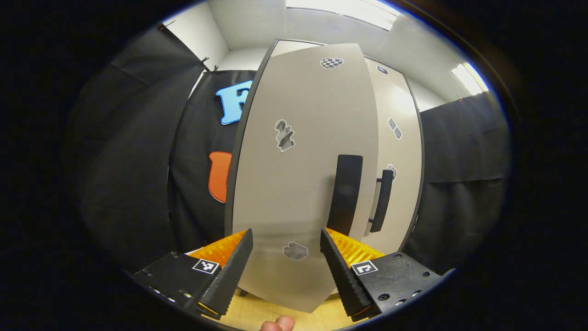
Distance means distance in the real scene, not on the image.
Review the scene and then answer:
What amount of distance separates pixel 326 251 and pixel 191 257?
0.391 feet

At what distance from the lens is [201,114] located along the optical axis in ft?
2.18

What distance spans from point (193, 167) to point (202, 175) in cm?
6.9

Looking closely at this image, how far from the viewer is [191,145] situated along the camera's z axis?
0.63m

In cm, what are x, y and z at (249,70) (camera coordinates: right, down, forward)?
(-30.2, -77.2, 77.3)

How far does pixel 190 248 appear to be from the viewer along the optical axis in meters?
0.58

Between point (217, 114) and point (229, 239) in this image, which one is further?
point (217, 114)

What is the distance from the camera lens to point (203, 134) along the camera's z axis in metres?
0.67

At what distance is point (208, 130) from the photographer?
683mm

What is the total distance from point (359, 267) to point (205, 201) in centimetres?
77.2

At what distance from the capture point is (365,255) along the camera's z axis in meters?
0.09

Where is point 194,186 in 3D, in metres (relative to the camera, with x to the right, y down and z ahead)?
(-0.509, 0.108, 0.626)

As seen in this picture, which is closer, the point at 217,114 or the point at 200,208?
the point at 200,208

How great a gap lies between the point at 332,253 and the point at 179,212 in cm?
85.3

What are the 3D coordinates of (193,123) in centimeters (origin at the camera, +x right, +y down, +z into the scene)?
(-55.1, -27.5, 63.8)

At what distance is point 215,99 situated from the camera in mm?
702

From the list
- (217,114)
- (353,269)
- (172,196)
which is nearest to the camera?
(353,269)

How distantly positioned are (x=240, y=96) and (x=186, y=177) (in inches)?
23.92

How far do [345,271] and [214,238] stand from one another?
32.62 inches

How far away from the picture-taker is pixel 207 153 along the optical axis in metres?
0.68

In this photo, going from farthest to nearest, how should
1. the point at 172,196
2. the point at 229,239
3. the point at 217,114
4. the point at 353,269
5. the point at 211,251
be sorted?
1. the point at 217,114
2. the point at 172,196
3. the point at 229,239
4. the point at 211,251
5. the point at 353,269

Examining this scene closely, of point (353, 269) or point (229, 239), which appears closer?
point (353, 269)

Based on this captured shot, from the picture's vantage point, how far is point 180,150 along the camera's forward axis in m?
0.60
